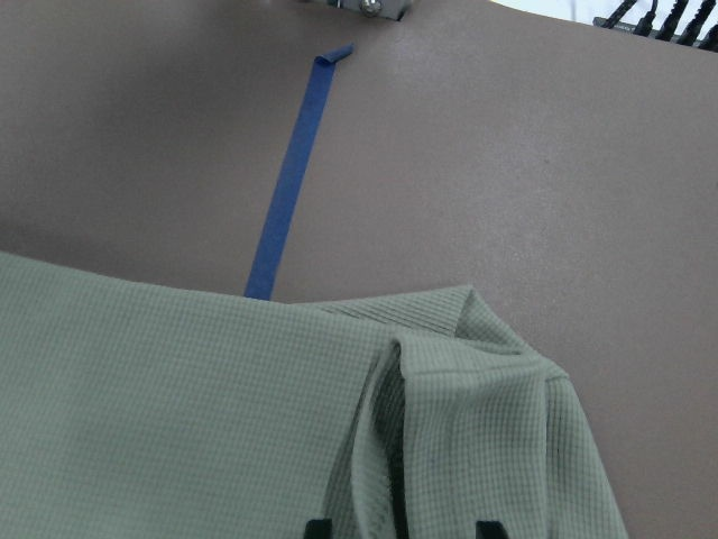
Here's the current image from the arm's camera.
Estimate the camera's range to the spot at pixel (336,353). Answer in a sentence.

The depth is 18.1 centimetres.

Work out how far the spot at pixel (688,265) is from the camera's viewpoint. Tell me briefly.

Close to 21.5 centimetres.

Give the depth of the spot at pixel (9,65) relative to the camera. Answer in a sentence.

The spot at pixel (9,65) sits about 22.3 centimetres away.

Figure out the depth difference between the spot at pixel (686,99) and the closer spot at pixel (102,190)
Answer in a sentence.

My estimate is 4.1 centimetres.

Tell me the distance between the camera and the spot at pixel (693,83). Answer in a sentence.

The camera is 25.1 centimetres from the spot at pixel (693,83).

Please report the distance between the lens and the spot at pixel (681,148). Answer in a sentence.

I'd say 23.6 centimetres.

